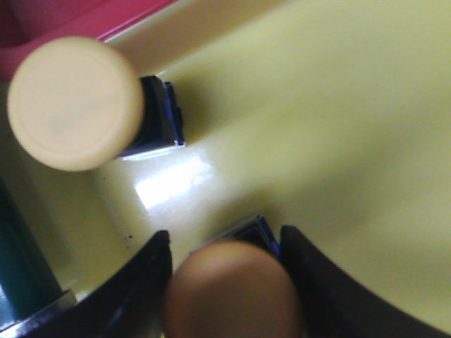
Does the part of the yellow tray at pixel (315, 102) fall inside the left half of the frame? No.
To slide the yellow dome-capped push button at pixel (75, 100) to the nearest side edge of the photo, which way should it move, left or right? Left.
